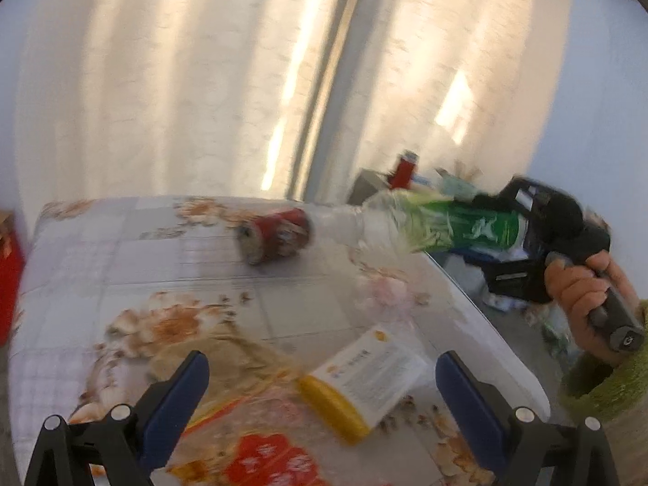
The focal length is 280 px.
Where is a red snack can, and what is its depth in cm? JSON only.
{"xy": [277, 235], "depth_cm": 34.5}
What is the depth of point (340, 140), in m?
1.003
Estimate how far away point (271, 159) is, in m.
1.077
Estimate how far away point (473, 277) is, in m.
1.401
